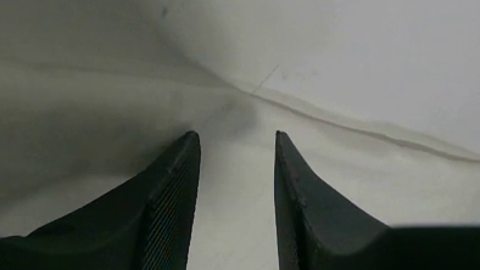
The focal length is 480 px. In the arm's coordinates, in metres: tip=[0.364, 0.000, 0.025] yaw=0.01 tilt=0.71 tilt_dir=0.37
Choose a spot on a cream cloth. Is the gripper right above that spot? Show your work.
Cream cloth: at (10, 144)
Going straight down, the gripper lands at: (208, 116)
Offset right in the image ≈ -0.058 m
Offset up in the image ≈ 0.021 m (measured in the arm's xy plane; from this camera angle, the point appears below the landing spot)
Image right, in the arm's axes = (cos(yaw), sin(yaw)) = (cos(0.01), sin(0.01)) = (1.000, 0.010)
Image up, in the arm's axes = (-sin(yaw), cos(yaw)) = (-0.010, 1.000)
Move = offset right × image right + offset up × image up = -0.058 × (1.000, 0.010) + 0.021 × (-0.010, 1.000) = (-0.058, 0.020) m
Target = tip + move = (0.364, 0.000) + (-0.058, 0.020) = (0.306, 0.020) m
Length of the move = √((-0.058)² + 0.020²) = 0.061 m
Lined up (within 0.02 m)? 0.061 ≥ 0.02, so no
